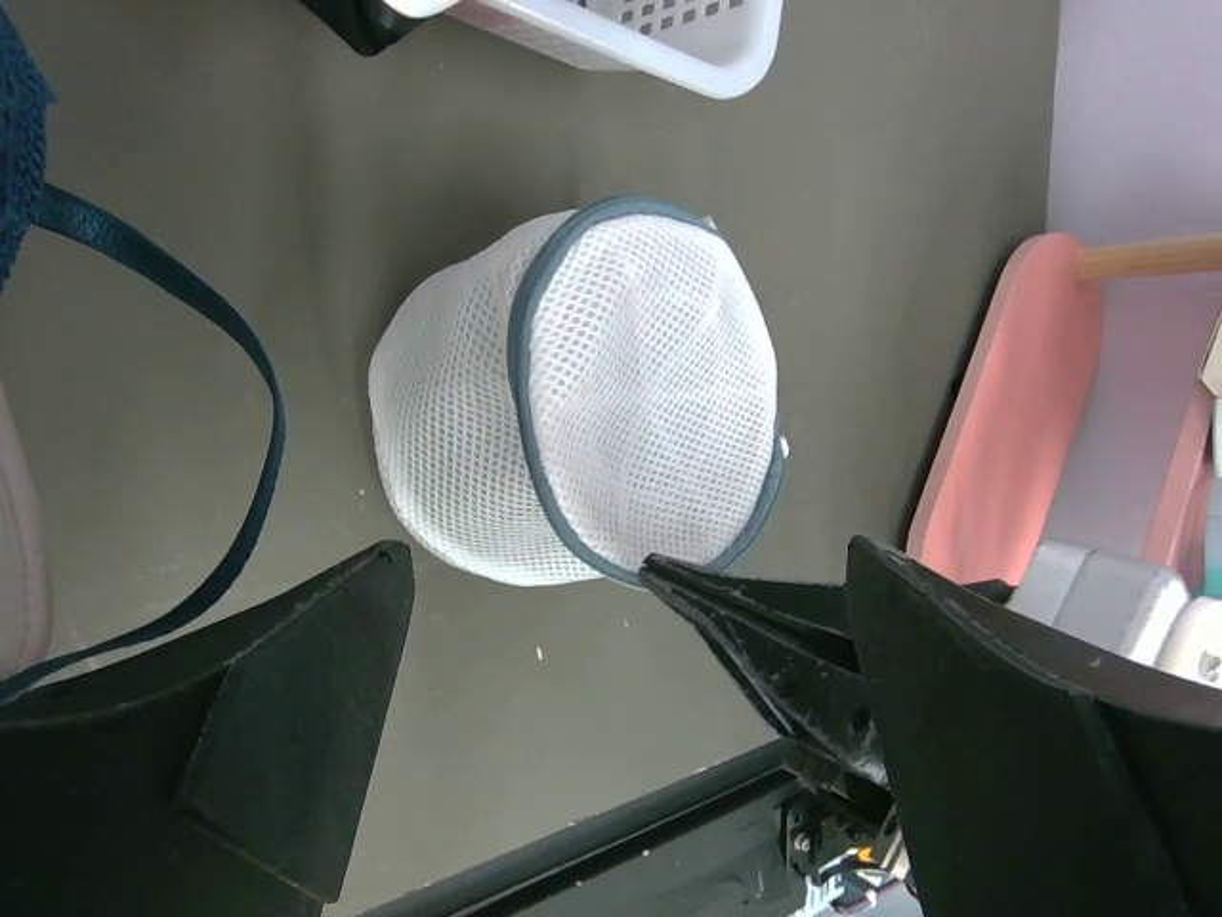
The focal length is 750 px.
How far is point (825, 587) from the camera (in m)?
0.233
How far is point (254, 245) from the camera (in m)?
0.327
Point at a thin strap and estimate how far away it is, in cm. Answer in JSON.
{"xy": [65, 214], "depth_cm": 28.8}
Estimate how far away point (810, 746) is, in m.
0.236
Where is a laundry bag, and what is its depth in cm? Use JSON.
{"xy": [575, 383], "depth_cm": 26.6}
